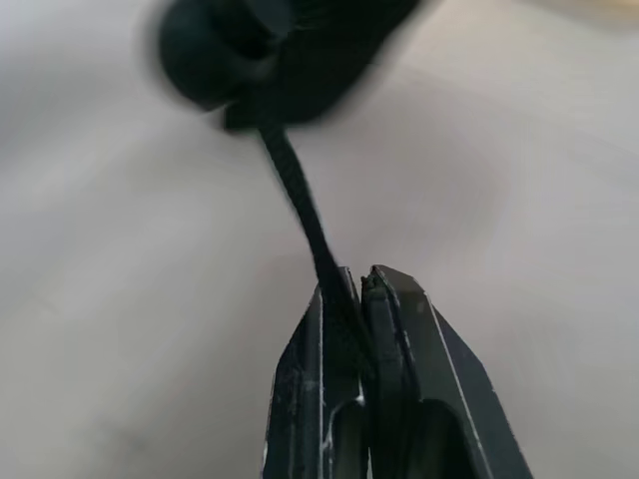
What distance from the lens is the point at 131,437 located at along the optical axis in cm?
9.1

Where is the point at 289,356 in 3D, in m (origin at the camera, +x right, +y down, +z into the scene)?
(-0.004, 0.020, 0.066)

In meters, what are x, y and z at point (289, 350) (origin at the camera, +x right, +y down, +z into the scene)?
(-0.004, 0.019, 0.067)

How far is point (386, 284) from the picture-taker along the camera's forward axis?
7.9cm

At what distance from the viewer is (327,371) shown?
0.202 feet

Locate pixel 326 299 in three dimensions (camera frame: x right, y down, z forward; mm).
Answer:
(2, 12, 77)

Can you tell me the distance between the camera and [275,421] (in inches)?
2.23

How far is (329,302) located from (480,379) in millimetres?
29

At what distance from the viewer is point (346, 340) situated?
6.7cm

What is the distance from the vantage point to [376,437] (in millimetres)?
61

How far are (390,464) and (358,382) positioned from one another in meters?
0.014

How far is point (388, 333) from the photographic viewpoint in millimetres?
67

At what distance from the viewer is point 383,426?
0.200ft

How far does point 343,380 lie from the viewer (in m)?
0.061
